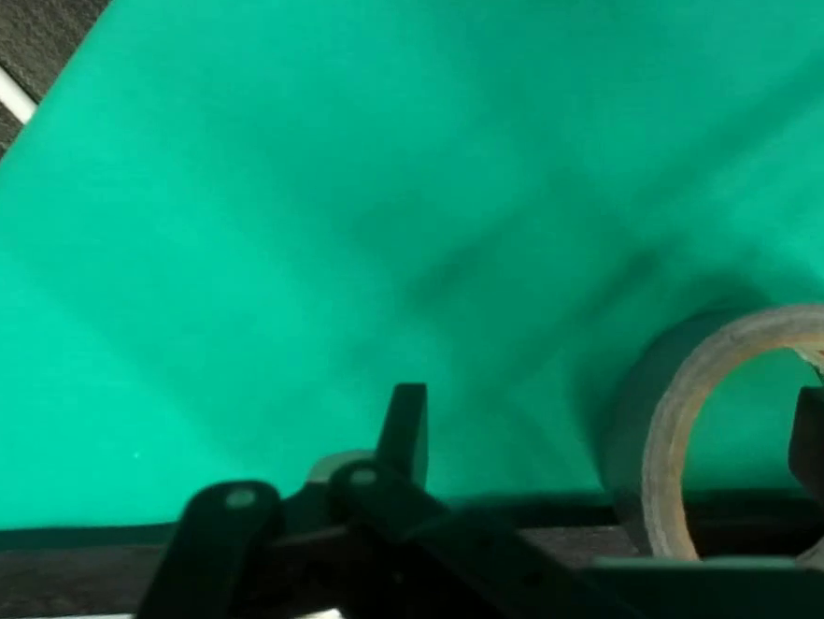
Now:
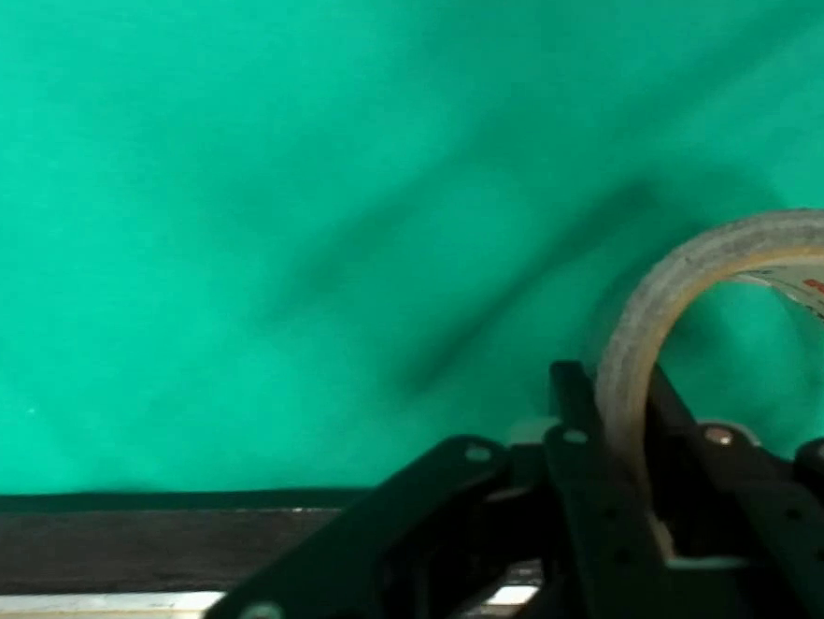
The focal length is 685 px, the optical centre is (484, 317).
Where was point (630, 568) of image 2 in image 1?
on the gripper
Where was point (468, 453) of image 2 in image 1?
on the gripper
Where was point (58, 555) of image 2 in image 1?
hidden
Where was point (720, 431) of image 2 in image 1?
on the gripper
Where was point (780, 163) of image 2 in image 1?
[810, 205]
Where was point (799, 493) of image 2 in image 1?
on the gripper
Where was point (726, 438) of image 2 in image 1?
on the gripper
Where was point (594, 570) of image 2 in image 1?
on the gripper
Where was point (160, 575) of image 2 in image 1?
hidden
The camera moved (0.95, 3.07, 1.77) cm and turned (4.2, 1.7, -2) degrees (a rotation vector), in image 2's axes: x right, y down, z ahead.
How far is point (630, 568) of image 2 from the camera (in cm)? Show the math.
In image 1: it moves with the camera, so can't triangulate
Depth ≈ 8.6 cm
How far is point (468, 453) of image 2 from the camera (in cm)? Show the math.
In image 1: it moves with the camera, so can't triangulate
Depth ≈ 11.9 cm
